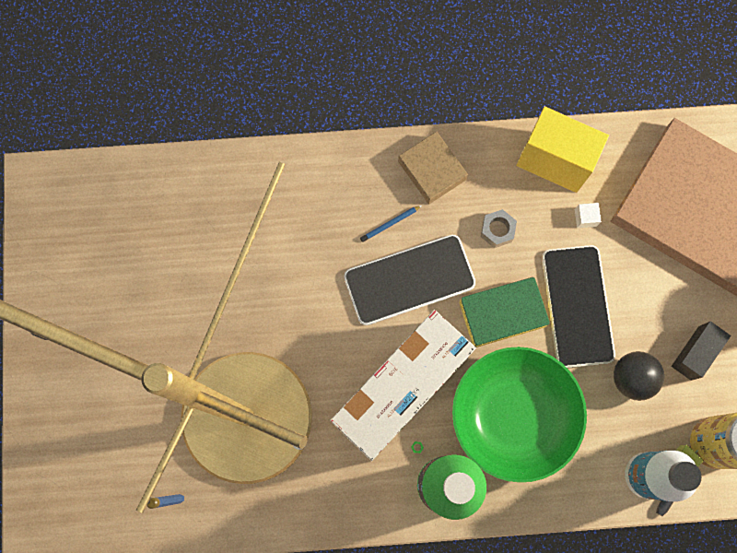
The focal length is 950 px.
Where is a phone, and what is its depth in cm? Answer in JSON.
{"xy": [409, 279], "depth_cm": 113.1}
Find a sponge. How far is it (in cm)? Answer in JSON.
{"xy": [504, 311], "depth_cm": 110.5}
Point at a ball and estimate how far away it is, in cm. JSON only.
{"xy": [638, 375], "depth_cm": 106.1}
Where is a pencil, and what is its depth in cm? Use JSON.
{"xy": [165, 500], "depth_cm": 79.4}
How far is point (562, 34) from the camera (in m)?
2.165
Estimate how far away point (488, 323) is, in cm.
110.2
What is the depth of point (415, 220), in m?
1.154
